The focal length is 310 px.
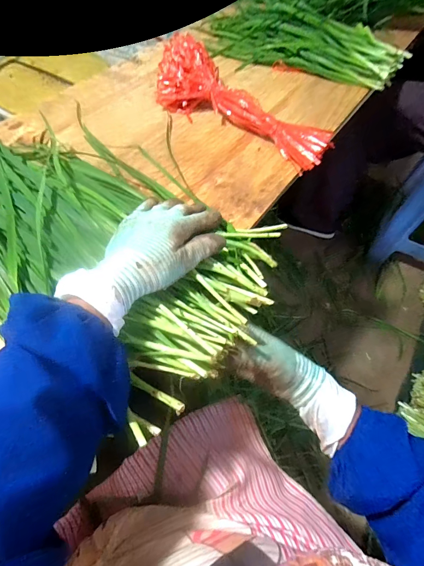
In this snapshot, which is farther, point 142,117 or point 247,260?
point 142,117

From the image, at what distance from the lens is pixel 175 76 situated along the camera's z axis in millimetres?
515

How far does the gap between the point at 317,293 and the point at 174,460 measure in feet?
2.702

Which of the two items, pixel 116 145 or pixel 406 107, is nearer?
pixel 116 145

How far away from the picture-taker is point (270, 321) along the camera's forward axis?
100.2cm

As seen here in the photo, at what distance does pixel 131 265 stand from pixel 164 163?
0.244 meters

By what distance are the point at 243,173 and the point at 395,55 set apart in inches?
15.84

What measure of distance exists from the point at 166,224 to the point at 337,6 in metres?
0.813

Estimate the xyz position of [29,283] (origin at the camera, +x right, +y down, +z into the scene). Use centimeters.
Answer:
(-18.1, 0.0, 30.7)

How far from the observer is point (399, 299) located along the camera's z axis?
1.110 metres

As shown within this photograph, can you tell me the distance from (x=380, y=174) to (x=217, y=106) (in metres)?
0.868

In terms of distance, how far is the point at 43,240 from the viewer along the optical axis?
1.097ft

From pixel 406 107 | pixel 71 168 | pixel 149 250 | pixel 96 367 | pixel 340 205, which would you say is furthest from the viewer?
pixel 340 205

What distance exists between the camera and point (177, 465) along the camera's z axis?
1.245 feet

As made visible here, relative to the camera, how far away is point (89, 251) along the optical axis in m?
0.340

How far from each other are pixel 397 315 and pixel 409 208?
36.8cm

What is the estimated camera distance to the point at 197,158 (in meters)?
0.471

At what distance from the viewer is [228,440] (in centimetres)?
42.1

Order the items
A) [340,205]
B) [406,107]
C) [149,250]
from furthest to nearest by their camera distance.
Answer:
[340,205], [406,107], [149,250]

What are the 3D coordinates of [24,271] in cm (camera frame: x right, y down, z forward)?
(-18.9, -1.2, 31.3)

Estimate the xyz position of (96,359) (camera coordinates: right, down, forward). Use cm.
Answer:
(-8.2, 5.4, 21.9)

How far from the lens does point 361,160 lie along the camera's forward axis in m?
1.113
